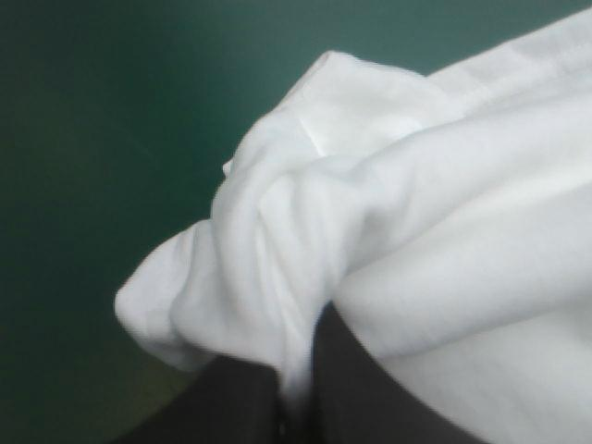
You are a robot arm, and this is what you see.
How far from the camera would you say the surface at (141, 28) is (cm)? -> It's roughly 19.1 cm from the lens.
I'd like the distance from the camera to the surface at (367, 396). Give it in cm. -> Somewhere near 7.0 cm.
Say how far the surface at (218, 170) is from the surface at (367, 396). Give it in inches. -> I'd say 4.9 in.
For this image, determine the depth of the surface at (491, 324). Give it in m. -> It's roughly 0.140 m from the lens.
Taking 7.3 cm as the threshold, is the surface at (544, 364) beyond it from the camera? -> Yes
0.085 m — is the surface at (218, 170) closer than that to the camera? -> No
